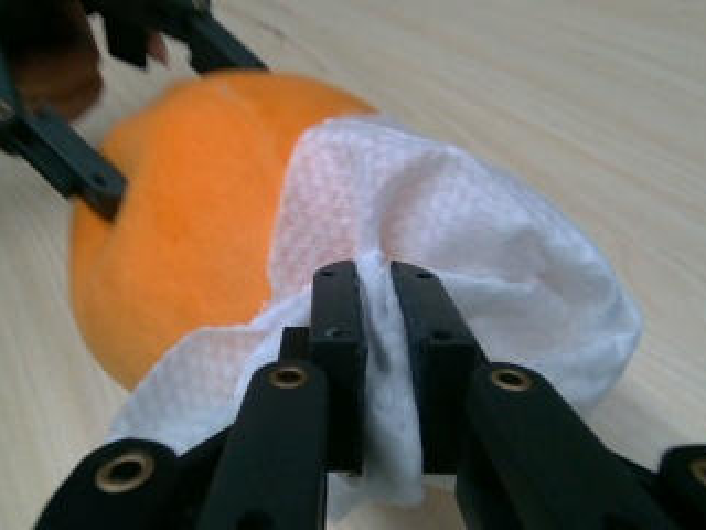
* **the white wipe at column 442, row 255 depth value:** 11.9 cm
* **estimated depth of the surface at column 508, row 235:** 11.3 cm
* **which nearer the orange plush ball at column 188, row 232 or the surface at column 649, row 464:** the orange plush ball at column 188, row 232
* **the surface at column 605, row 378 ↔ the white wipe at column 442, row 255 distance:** 4.5 cm
